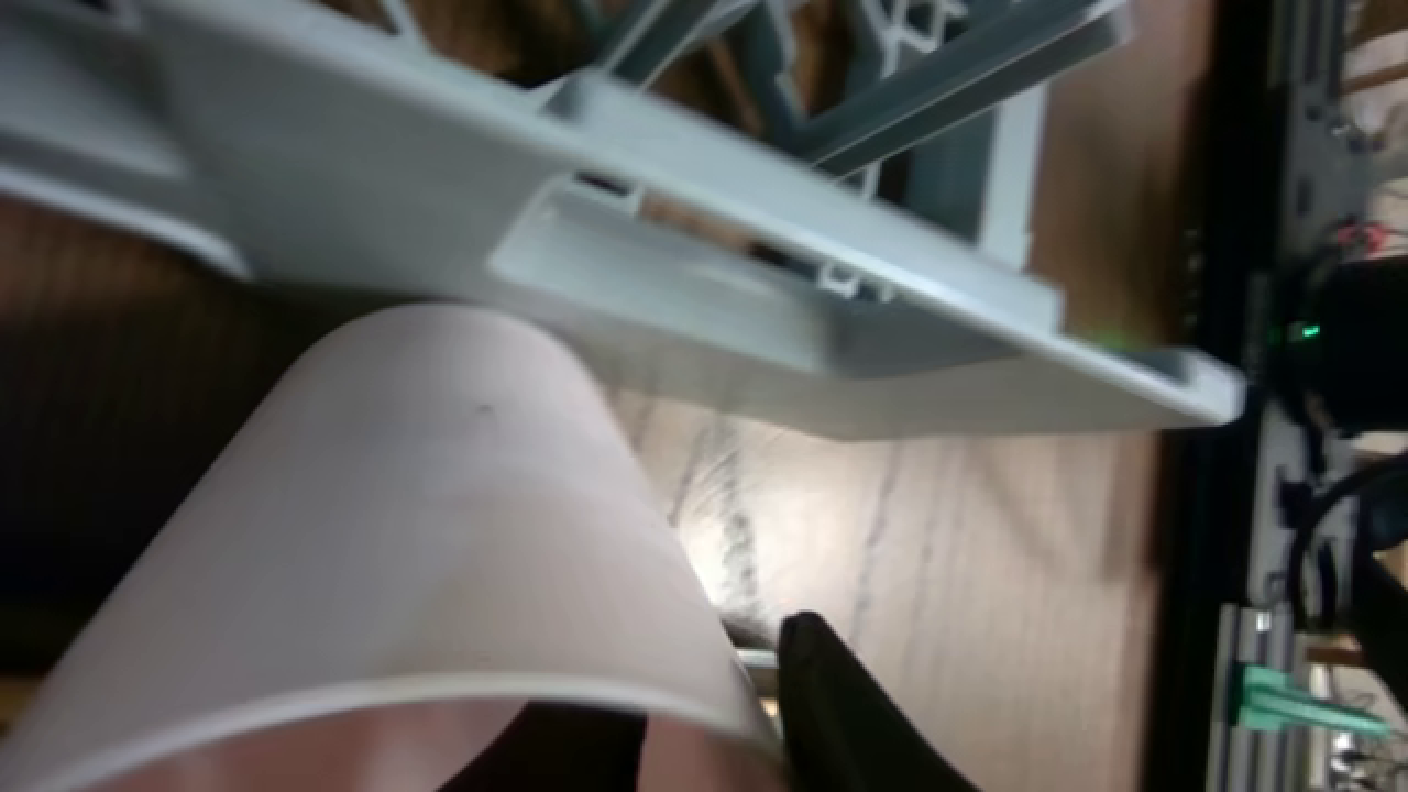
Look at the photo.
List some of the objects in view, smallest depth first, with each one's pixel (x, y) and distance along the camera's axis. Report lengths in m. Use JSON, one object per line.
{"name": "gray plastic dish rack", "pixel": [854, 271], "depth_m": 0.077}
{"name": "green plastic clamp", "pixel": [1270, 700], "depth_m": 0.250}

